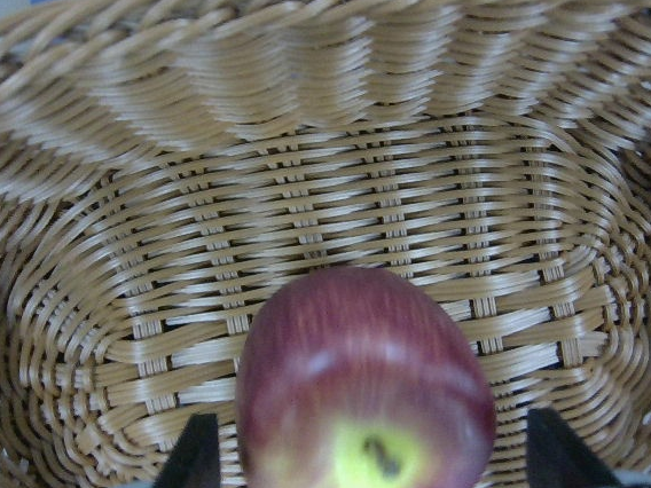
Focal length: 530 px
Q: Find the distance between the surface at [115, 56] and the camera. Roughly is fine.
A: approx. 13 cm
Q: Compute the depth of the surface at [118, 371] in camera coordinates. Roughly is fine.
A: approx. 20 cm
Q: Is the surface at [100, 150] nearer the camera than the surface at [158, 64], or is it the reverse?
A: the surface at [158, 64]
Q: Let me know the depth of the surface at [596, 53]. Roughly is fine.
A: approx. 17 cm
Q: Find the depth of the surface at [9, 167]. Roughly is fine.
A: approx. 16 cm
